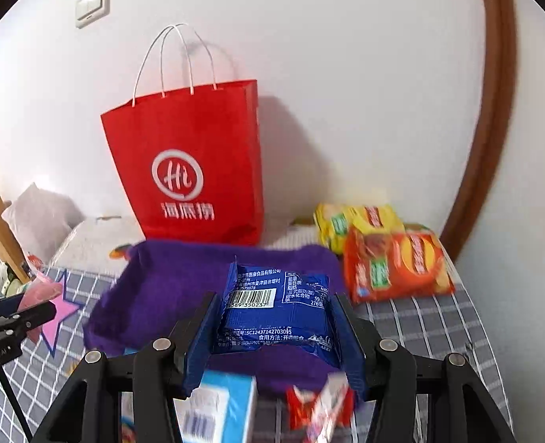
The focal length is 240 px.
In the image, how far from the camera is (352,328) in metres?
0.078

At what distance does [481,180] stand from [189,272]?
0.625m

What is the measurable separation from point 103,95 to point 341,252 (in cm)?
55.3

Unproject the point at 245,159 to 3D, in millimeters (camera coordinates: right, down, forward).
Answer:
(-37, -83, 317)

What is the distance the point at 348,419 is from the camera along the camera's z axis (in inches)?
7.63

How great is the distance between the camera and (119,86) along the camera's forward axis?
348 mm

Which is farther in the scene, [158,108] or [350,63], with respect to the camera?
[350,63]

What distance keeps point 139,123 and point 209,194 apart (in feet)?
0.488

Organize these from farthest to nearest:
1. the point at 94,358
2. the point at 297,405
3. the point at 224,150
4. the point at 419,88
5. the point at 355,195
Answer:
the point at 355,195, the point at 419,88, the point at 224,150, the point at 297,405, the point at 94,358

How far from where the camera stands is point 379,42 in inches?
11.83

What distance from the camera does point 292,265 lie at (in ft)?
1.205

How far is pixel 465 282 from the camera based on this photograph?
1.508ft

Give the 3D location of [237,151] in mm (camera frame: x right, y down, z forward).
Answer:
(-45, -92, 309)

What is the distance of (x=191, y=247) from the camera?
388 mm

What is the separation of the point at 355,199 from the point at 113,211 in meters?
0.575

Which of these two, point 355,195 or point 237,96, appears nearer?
point 237,96

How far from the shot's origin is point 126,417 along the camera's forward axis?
0.498 ft

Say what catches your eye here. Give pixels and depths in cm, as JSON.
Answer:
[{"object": "light blue box", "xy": [219, 413], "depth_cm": 16.9}, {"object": "blue snack packet", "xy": [276, 310], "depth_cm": 9.8}, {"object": "checked bedcover", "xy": [428, 322], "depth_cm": 28.9}]
